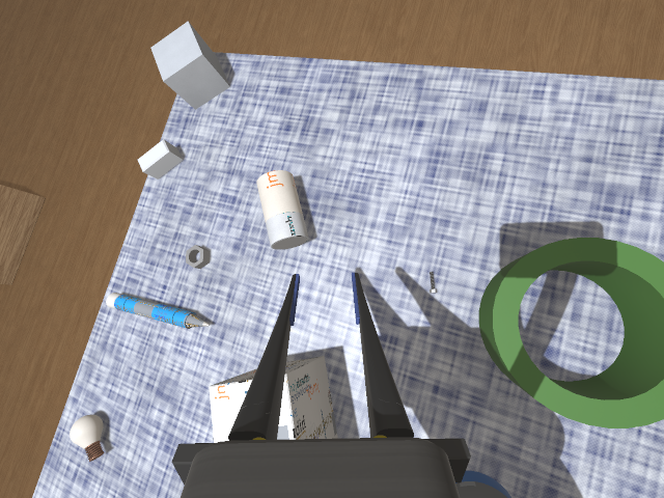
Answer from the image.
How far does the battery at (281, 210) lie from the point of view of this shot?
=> The battery at (281, 210) is at a depth of 26.3 centimetres.
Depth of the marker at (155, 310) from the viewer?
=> In camera coordinates, the marker at (155, 310) has a depth of 29.8 centimetres.
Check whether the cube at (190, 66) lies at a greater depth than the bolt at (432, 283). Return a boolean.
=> true
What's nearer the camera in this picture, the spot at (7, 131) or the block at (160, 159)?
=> Comparing the spot at (7, 131) with the block at (160, 159), the nearer to the camera is the block at (160, 159).
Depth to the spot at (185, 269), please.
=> The spot at (185, 269) is at a depth of 31.5 centimetres.
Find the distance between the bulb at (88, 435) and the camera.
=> Along the camera's viewing axis, the bulb at (88, 435) is 28.9 centimetres out.
